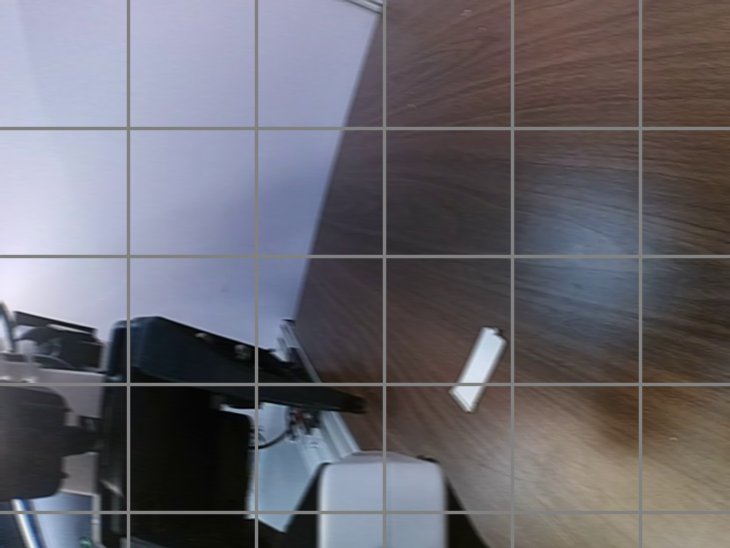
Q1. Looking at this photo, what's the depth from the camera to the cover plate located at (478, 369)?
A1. 27.7 centimeters

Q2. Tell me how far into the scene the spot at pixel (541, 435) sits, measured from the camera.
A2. 21.2 centimeters

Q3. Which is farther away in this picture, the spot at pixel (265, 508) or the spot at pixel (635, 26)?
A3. the spot at pixel (265, 508)

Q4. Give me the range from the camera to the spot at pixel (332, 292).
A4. 59.4 centimeters

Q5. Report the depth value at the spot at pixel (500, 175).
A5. 29.5 centimeters

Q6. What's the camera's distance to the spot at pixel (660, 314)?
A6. 15.9 centimeters

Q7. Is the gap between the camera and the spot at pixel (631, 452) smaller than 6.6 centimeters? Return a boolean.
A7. false

